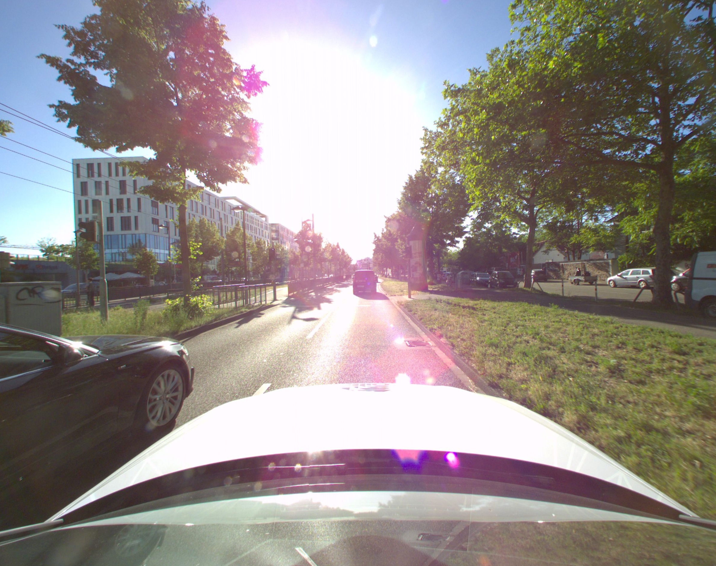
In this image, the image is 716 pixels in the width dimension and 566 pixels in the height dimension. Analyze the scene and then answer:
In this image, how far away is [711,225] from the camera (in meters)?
17.0

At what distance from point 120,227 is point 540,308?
70.5 meters

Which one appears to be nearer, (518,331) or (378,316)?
(518,331)

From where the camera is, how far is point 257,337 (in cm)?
745

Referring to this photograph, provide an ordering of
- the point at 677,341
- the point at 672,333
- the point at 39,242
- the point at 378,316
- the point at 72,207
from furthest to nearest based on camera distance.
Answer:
1. the point at 39,242
2. the point at 72,207
3. the point at 378,316
4. the point at 672,333
5. the point at 677,341

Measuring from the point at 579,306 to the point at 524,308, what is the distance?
8.70ft

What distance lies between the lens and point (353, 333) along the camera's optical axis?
770cm

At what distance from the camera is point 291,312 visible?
12.1 meters

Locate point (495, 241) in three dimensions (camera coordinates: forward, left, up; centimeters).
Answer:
(5137, -2464, 741)

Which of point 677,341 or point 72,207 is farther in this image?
point 72,207

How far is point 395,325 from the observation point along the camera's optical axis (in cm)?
883

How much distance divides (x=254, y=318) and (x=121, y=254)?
61.7 m

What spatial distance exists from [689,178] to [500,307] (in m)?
18.2

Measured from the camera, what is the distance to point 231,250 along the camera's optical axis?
3765 centimetres

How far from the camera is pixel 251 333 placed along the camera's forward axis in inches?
321

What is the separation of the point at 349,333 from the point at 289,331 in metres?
1.74

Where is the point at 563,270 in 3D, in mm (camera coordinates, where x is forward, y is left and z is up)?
(35730, -25633, 1535)

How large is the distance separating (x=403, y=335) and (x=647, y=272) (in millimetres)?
22957

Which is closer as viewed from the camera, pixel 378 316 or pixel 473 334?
pixel 473 334

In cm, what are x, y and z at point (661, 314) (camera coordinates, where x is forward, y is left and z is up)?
(827, -877, -90)

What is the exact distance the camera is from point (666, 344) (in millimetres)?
4410

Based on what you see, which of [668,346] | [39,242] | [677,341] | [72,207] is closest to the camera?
[668,346]

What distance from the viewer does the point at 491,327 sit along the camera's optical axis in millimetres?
7140
